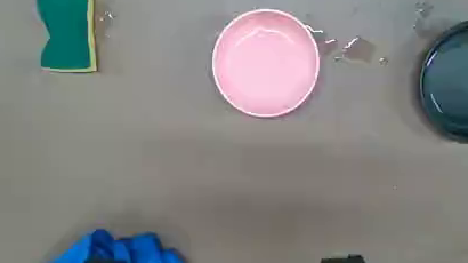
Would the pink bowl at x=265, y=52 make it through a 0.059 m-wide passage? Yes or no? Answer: No.
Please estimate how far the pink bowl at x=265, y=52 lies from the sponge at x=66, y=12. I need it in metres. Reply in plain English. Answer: About 0.273 m, straight-line.
